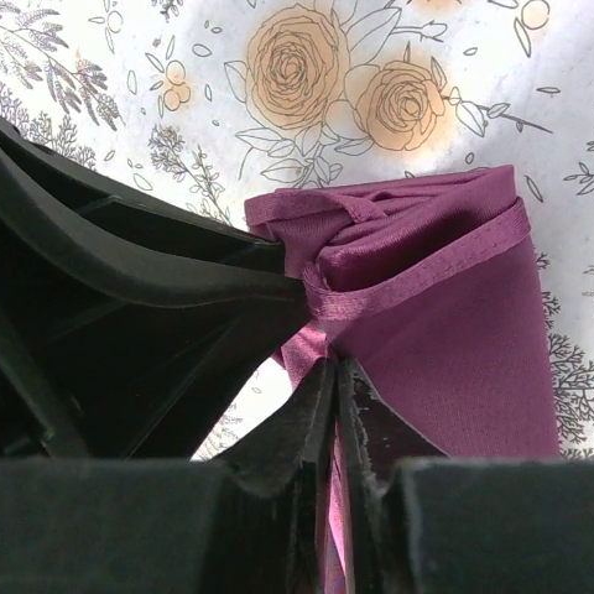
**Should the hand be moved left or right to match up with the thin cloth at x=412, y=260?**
Right.

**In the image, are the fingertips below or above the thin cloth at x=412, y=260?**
Below.

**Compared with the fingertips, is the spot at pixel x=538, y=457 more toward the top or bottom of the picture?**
Bottom.

